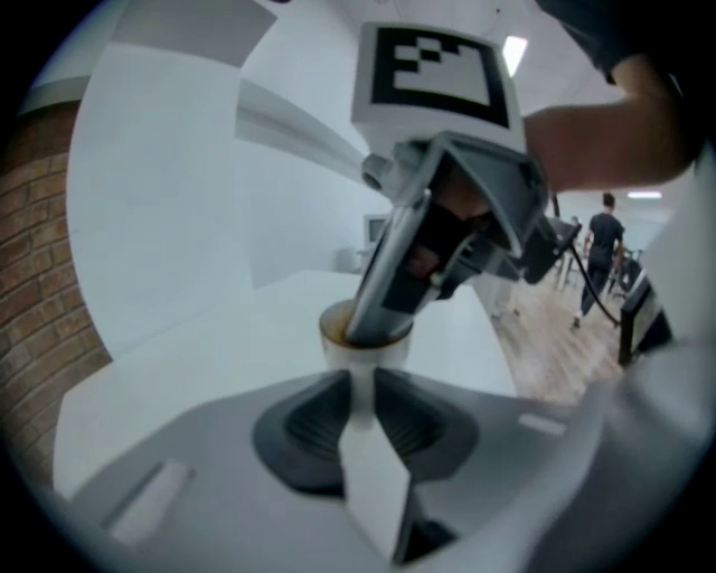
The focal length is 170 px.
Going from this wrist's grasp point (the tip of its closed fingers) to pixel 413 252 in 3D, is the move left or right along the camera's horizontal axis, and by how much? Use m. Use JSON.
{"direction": "right", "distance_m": 0.022}

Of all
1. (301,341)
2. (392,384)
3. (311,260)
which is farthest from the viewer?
(311,260)

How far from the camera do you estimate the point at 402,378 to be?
2.91 inches

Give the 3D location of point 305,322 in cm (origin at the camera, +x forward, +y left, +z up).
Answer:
(30.5, 10.1, -6.8)

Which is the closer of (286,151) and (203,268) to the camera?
(203,268)

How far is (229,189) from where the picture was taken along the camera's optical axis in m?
0.349

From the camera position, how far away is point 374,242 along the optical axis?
1.166 meters

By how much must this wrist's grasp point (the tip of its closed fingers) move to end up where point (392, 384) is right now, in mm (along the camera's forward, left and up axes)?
(-38, -7, 8)

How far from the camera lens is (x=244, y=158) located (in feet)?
1.626

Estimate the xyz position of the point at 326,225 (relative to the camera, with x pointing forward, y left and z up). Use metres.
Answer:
(1.078, 0.226, 0.413)

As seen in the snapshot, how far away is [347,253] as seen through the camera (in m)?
1.406

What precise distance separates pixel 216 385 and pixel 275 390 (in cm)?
19.9

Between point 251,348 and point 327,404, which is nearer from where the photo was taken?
point 327,404

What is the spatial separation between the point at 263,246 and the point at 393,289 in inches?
29.44

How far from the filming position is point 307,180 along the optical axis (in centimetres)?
84.7

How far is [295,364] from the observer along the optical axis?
0.208m

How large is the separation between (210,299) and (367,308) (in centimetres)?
45.9

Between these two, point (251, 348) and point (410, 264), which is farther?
point (251, 348)

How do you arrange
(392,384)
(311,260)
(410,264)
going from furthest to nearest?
(311,260) > (410,264) > (392,384)

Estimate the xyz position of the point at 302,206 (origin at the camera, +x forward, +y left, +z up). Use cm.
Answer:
(85.3, 31.6, 44.7)

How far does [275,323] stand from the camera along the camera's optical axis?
30.1cm

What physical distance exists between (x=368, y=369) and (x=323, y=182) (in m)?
1.181

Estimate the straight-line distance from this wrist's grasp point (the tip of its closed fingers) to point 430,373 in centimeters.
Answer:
12.0

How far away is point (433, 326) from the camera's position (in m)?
0.275

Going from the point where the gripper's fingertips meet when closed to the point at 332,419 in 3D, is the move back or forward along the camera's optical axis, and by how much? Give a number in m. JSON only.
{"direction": "back", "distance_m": 0.044}

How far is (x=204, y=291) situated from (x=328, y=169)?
1.063 meters

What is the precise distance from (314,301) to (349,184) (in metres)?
1.273
